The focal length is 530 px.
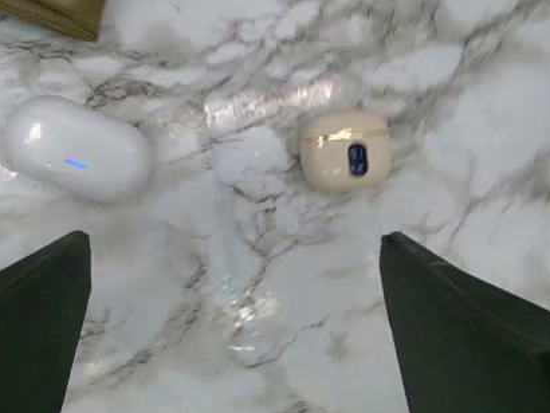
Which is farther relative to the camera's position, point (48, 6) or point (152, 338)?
point (152, 338)

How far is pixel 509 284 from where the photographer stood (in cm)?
35.7

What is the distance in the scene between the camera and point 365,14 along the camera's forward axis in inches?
12.27

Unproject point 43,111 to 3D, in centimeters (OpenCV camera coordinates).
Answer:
(-10.3, -4.2, 22.8)

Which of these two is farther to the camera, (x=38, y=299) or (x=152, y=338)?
(x=152, y=338)

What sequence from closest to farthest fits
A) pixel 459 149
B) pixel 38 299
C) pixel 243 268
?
pixel 38 299 < pixel 243 268 < pixel 459 149

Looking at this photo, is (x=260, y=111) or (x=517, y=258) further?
(x=517, y=258)

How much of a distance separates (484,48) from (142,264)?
0.258 meters

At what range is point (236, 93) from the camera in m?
0.284

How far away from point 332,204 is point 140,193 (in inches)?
4.31

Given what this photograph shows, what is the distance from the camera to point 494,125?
0.349m

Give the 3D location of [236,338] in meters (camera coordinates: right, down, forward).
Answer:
(-0.021, 0.071, 0.288)

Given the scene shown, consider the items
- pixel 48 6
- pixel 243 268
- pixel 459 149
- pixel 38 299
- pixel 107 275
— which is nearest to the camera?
pixel 38 299

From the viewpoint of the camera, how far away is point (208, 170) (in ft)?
0.917

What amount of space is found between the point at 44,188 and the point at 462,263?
253 mm

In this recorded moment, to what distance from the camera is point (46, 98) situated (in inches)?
9.18

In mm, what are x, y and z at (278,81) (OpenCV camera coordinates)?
(2, -71, 292)

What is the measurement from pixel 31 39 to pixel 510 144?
0.300 metres

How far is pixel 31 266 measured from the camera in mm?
114

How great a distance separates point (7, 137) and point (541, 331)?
0.222 m

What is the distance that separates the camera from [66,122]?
23.1 centimetres

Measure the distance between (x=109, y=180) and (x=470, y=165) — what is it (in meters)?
0.228

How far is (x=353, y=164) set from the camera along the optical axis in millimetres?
284
